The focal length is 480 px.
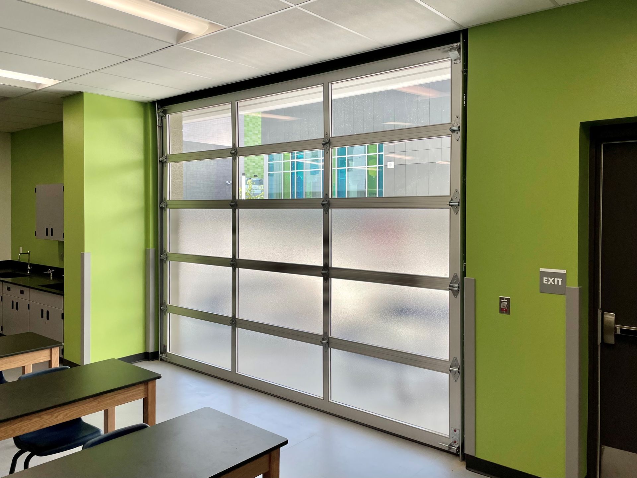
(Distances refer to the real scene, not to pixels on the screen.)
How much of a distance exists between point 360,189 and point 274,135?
3.83 ft

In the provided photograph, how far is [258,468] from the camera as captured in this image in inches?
85.2

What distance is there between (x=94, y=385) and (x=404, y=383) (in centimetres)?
226

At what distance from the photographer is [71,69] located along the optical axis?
4.32 meters

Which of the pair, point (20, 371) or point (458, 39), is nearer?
point (458, 39)

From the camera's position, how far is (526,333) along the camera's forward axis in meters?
3.13

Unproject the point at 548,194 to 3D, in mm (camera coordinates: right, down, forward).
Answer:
(1442, -281, 3027)

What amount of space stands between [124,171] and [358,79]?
303 cm

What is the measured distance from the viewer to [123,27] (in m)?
3.35

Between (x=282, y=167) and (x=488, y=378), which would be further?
(x=282, y=167)

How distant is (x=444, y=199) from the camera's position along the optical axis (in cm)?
357

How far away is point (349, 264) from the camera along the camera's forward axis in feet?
13.7

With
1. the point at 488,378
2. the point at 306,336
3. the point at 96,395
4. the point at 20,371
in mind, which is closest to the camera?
the point at 96,395

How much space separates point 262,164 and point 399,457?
114 inches

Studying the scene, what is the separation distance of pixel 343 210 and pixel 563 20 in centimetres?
210

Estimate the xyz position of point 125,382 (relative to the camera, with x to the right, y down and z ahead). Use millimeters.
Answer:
(-1153, 854, 2887)

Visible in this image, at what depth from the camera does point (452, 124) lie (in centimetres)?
349

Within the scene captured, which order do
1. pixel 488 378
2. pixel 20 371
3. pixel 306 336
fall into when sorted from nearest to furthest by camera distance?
pixel 488 378 → pixel 306 336 → pixel 20 371

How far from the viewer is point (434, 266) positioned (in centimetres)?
367

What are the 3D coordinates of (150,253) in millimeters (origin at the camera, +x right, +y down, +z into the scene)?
(-2013, 169, 5785)

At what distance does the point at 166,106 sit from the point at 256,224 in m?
1.94

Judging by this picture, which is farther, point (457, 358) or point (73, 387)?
point (457, 358)

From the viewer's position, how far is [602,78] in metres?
2.80
